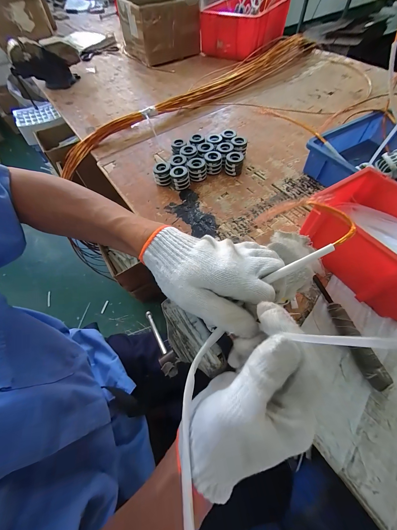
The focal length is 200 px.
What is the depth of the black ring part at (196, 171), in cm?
53.3
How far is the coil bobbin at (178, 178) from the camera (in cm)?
52.2
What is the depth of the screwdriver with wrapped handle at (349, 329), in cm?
33.0
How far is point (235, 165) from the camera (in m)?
0.518
